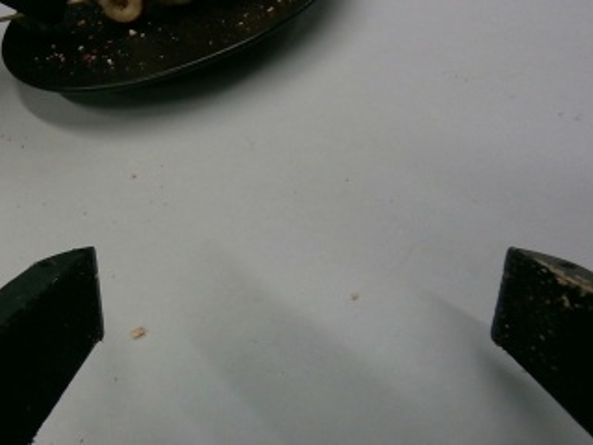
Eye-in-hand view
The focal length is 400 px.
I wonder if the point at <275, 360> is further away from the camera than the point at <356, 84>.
Nope
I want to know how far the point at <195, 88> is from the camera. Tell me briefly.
Approximately 20.1 cm.
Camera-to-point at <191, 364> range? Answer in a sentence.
It's roughly 11.7 cm from the lens.
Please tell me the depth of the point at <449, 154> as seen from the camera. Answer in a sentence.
Its depth is about 15.0 cm.
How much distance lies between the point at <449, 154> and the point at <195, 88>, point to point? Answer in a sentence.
My estimate is 12.6 cm.
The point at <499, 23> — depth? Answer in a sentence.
The camera is 19.2 cm from the point at <499, 23>.
